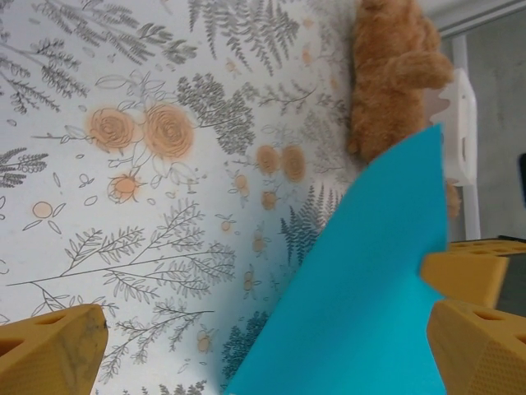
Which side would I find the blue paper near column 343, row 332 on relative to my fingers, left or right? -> right
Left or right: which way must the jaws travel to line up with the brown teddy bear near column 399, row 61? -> right
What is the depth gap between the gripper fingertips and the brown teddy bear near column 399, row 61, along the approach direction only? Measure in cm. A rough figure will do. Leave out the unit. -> 31
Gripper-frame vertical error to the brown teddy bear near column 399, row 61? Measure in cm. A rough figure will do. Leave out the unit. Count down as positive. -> -6
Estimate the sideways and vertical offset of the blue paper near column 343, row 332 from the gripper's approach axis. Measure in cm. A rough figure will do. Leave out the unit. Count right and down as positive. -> [5, 9]
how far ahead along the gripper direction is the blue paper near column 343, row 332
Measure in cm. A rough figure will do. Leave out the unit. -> 7
